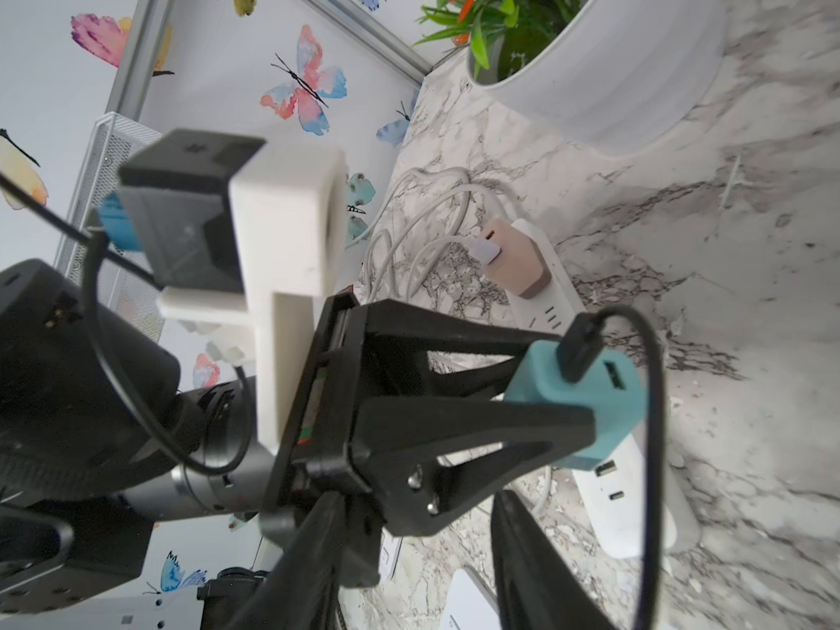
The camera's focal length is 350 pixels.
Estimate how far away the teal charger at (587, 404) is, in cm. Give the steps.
Physical size ≈ 4.3 cm
Endpoints: (537, 341), (618, 443)
Apparent size = √((618 - 537)² + (443 - 341)²) = 130 px
Depth = focal length · physical size / apparent size = 350 · 4.3 / 130 = 11.6 cm
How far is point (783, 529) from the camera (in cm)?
14.8
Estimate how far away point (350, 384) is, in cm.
11.7
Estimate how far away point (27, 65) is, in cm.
46.0
